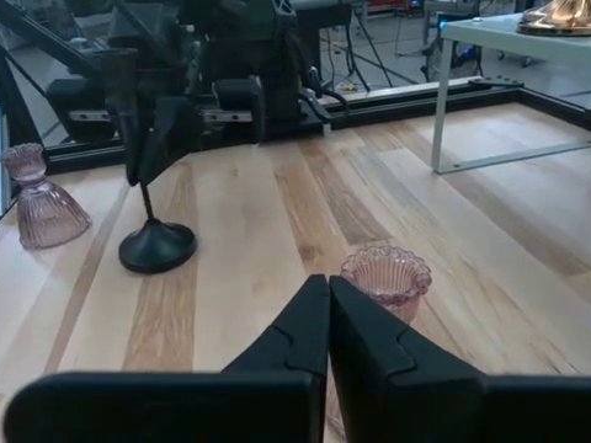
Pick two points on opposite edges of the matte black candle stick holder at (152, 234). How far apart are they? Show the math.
Actual span ≈ 5.4 cm
Opposite edges: (141, 229), (196, 249)
Span in the image = √((196 − 141)² + (249 − 229)²) = 59 px
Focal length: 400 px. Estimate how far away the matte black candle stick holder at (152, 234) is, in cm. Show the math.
Distance = focal length × actual span / span in the image = 400 × 5.4 / 59 = 36.6 cm
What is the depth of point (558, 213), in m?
0.356
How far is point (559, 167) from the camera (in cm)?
42.8
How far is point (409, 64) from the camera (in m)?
3.670
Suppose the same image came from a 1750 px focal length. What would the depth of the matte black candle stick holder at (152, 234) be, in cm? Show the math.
Distance = focal length × actual span / span in the image = 1750 × 5.4 / 59 = 160.2 cm
